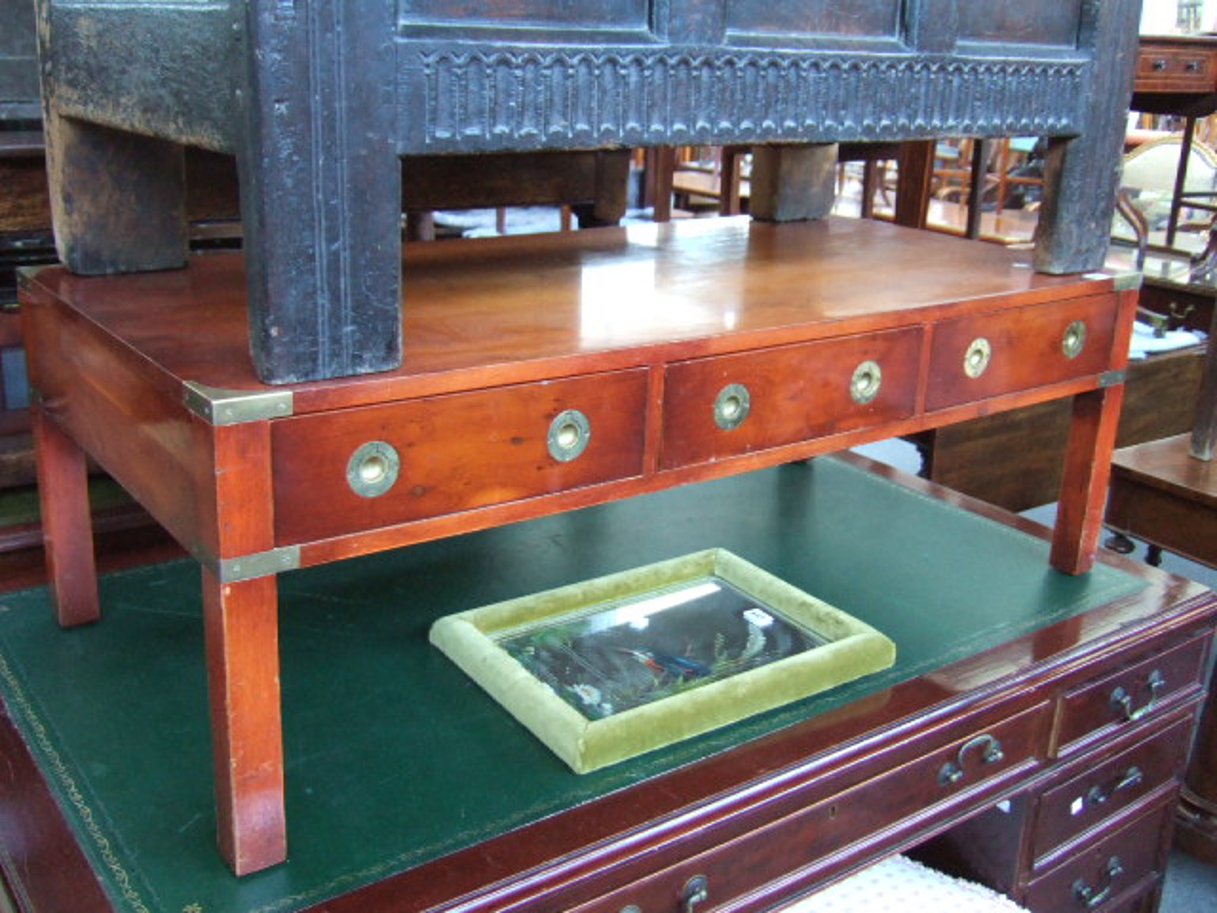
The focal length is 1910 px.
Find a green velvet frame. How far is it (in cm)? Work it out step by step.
Location: (677, 708)
Endpoints: (468, 674), (894, 647)
Apparent size = sqrt((894 - 468)^2 + (674 - 647)^2) = 427 px
Physical size: about 49.1 cm
Depth = focal length * physical size / apparent size = 1910 * 49.1 / 427 = 219.6 cm
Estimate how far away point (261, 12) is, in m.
1.669
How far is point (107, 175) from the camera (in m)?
2.154
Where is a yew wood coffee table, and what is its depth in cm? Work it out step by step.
Location: (533, 409)
Endpoints: (46, 493), (1134, 295)
Apparent size = sqrt((1134 - 46)^2 + (493 - 295)^2) = 1106 px
Physical size: about 115.1 cm
Depth = focal length * physical size / apparent size = 1910 * 115.1 / 1106 = 198.8 cm
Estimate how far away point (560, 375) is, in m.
1.885
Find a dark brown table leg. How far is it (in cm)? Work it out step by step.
Location: (246, 655)
Endpoints: (238, 427), (250, 872)
Apparent size = sqrt((250 - 238)^2 + (872 - 427)^2) = 445 px
Physical size: about 41.9 cm
Depth = focal length * physical size / apparent size = 1910 * 41.9 / 445 = 179.8 cm
